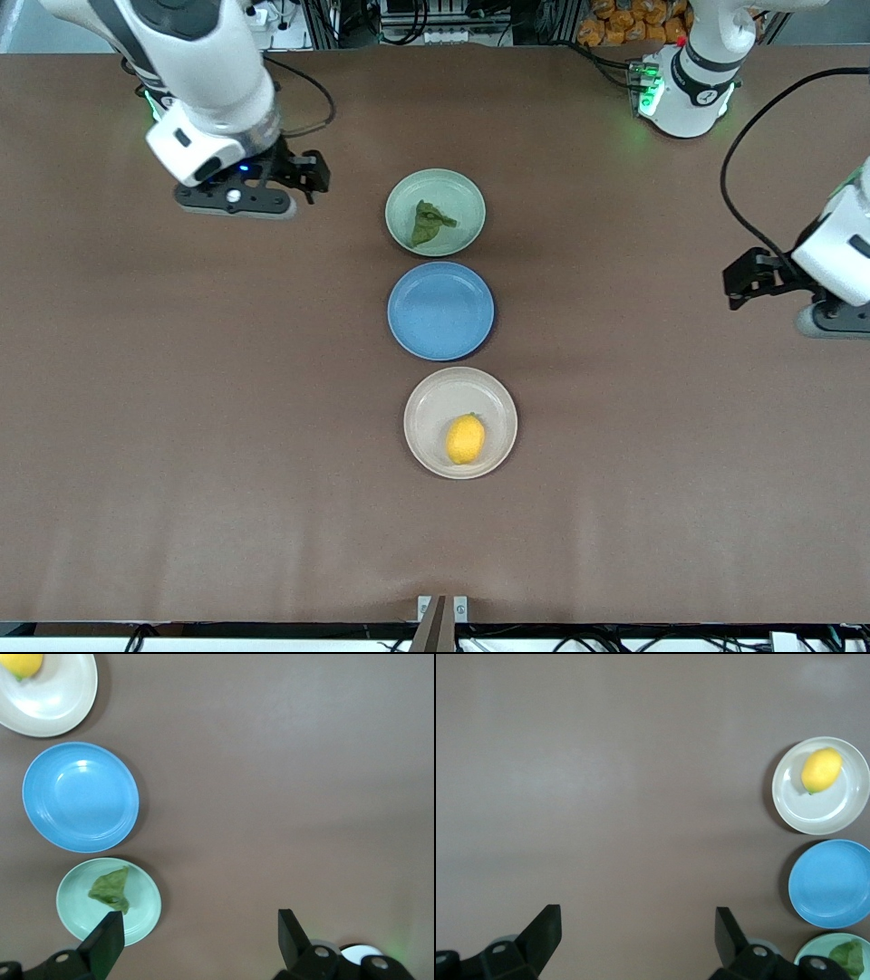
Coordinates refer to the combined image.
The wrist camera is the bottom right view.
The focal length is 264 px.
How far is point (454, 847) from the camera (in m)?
0.59
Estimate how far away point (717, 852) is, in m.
0.58
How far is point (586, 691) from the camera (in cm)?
54.3
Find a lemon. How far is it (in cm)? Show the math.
Position in the image: (821, 769)
Opposite edges: (808, 756), (833, 782)
Size in the image = sqrt((833 - 808)**2 + (782 - 756)**2) = 36 px
Real size ~ 6.7 cm
Distance = focal length * real size / size in the image = 264 * 6.7 / 36 = 49.1 cm
